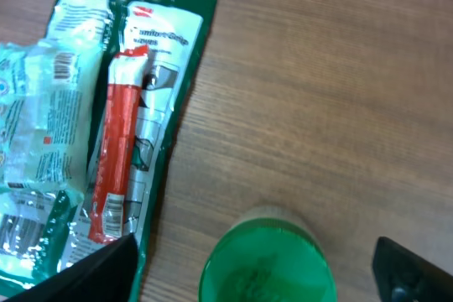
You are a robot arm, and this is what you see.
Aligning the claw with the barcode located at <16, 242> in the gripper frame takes 19.0 cm left and 8.4 cm down.
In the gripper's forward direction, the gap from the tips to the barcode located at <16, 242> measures 9.2 cm.
